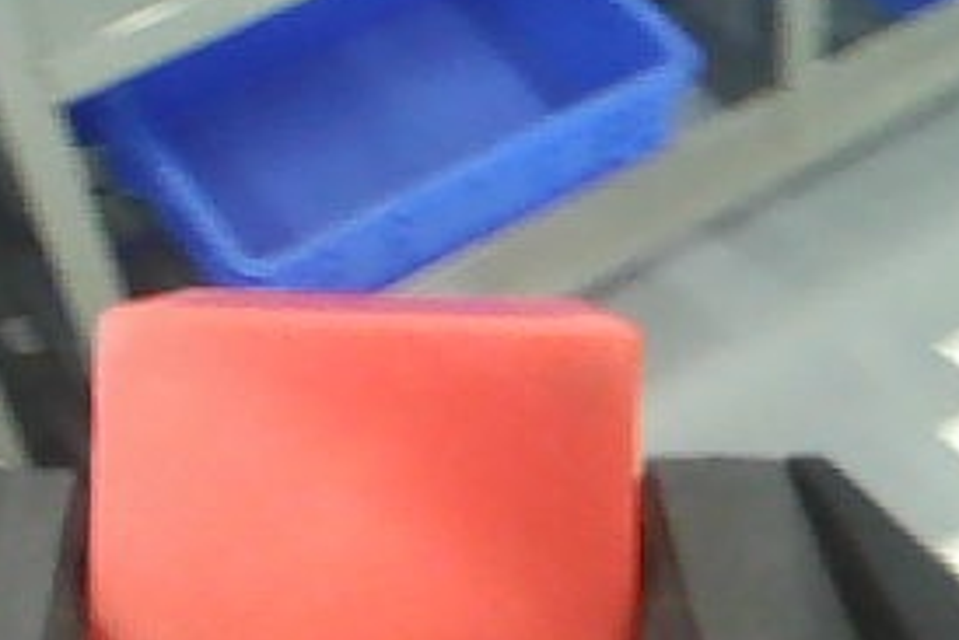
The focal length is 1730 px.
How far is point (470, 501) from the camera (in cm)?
10.9
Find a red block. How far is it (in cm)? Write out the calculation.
Position in the image: (369, 501)
Edges: (94, 580), (636, 594)
Apparent span = √((636 - 94)² + (594 - 580)²) = 542 px
True span ≈ 3.4 cm
Distance = focal length × true span / apparent span = 1730 × 3.4 / 542 = 10.9 cm
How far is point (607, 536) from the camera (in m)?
0.110
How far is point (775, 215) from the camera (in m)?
1.578
